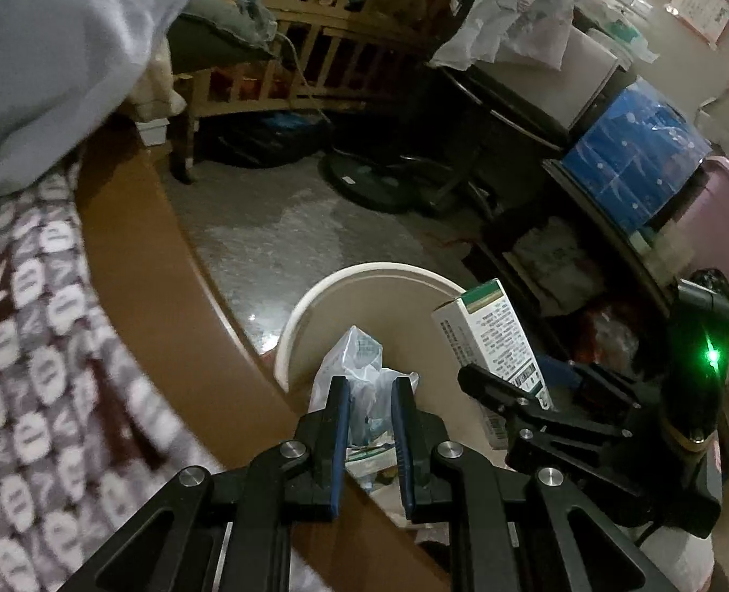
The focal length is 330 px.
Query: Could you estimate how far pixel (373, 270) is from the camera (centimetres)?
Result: 33.3 cm
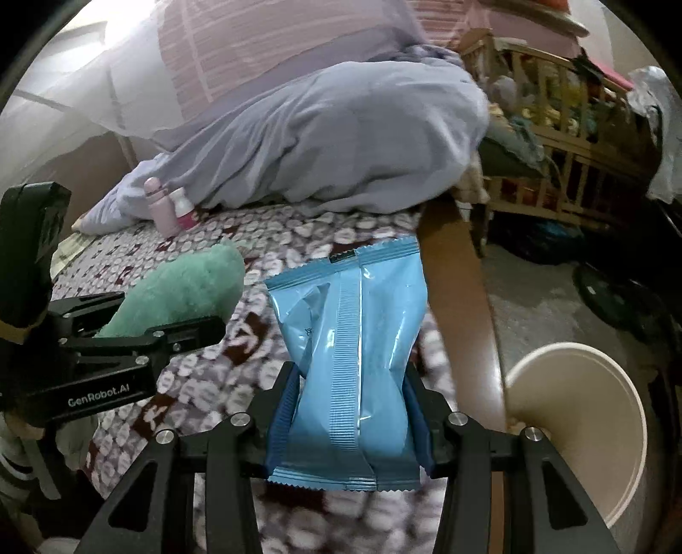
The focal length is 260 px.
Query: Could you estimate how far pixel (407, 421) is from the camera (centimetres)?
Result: 8.5 cm
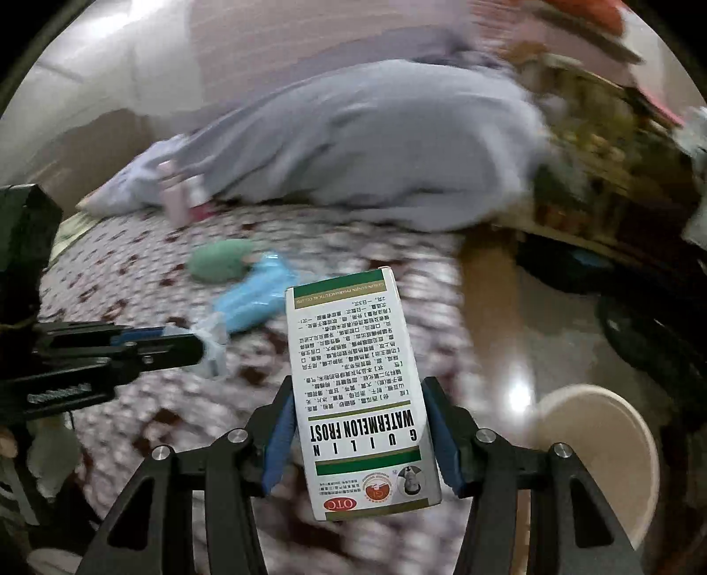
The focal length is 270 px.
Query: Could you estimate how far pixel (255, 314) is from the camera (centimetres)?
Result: 25.1 cm
